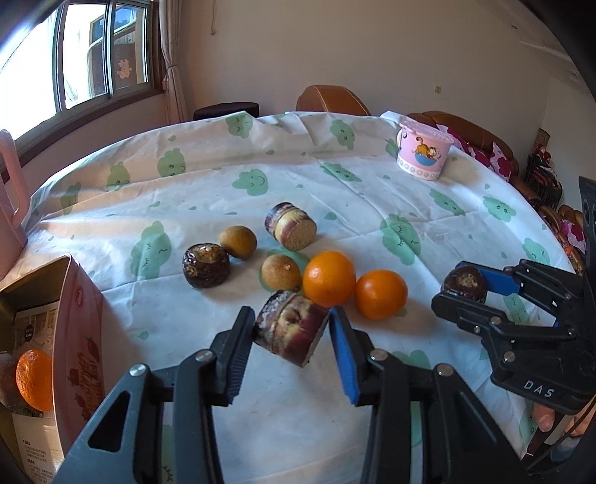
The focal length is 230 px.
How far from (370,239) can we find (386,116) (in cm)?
40.9

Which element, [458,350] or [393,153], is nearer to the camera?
[458,350]

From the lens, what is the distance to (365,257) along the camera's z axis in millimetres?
187

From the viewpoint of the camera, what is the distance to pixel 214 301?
150 millimetres

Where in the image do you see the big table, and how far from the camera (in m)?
[335,193], 0.249 m

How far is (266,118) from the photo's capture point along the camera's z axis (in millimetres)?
335

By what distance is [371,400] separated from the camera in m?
0.063

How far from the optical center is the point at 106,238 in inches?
7.34

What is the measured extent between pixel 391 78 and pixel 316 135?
7.861 feet

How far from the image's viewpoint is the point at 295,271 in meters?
0.150

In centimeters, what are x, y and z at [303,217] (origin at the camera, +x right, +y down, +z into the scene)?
(0.9, -2.9, 17.4)

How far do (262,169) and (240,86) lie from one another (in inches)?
87.96

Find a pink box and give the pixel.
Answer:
[80,327]

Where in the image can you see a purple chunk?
(290, 327)

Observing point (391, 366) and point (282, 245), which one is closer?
point (391, 366)

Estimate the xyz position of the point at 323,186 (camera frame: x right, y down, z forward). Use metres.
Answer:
(0.038, -0.081, 0.260)

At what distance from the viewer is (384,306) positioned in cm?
13.1

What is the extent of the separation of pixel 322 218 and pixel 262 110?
7.638ft

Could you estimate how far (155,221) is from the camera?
0.205 m

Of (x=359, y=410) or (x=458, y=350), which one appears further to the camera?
(x=458, y=350)
